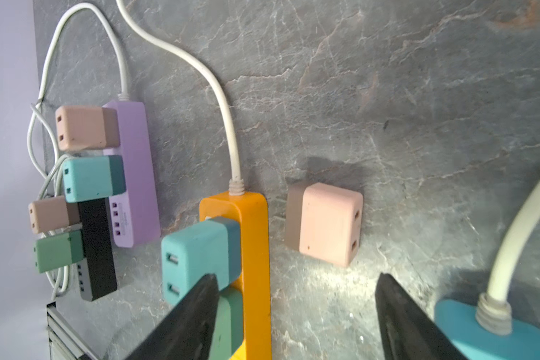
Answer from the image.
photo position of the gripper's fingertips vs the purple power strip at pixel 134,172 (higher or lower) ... lower
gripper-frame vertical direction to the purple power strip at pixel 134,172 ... down
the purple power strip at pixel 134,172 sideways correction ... left: 183 mm
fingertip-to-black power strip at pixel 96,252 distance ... 405 mm
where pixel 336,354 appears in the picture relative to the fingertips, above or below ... below
